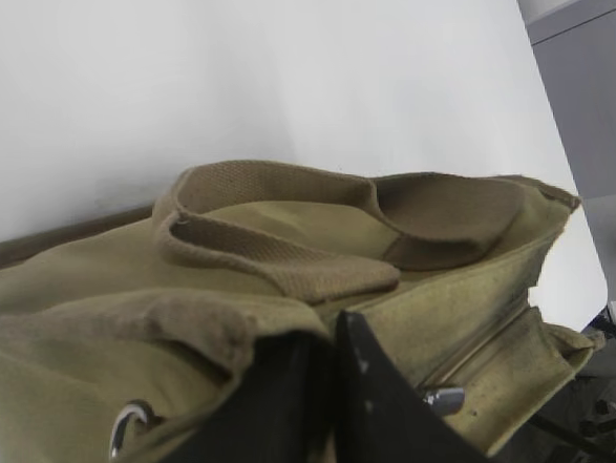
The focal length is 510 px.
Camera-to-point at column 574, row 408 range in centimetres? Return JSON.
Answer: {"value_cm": 151.1}
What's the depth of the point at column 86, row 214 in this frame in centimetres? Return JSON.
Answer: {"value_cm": 29.4}
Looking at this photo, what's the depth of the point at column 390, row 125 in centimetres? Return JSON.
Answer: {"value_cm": 45.8}
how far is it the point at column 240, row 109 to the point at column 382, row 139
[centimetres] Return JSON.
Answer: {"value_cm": 14.1}
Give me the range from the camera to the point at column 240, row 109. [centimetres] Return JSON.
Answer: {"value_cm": 36.4}
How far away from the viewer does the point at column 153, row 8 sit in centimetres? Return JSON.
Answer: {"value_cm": 33.4}
